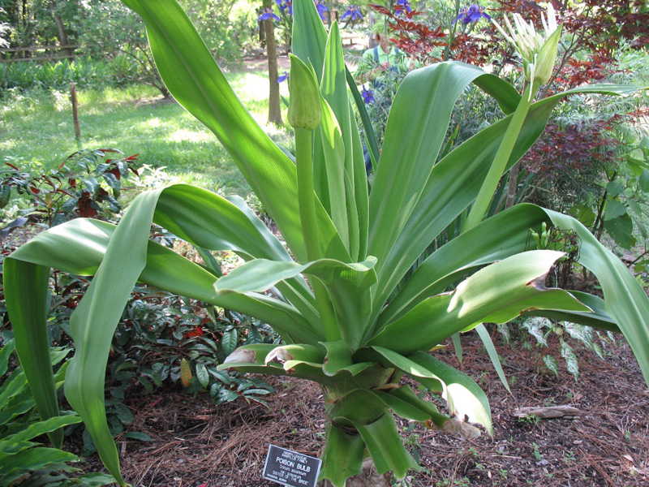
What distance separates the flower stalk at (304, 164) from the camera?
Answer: approximately 1.47m
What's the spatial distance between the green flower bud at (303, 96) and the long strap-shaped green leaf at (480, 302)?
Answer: approximately 0.50m
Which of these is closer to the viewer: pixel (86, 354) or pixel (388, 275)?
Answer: pixel (86, 354)
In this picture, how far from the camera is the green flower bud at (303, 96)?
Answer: approximately 1.37m
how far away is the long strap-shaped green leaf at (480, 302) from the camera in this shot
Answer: approximately 1.46m
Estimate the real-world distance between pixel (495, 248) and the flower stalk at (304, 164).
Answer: approximately 0.56m
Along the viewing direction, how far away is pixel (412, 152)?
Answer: approximately 1.90m
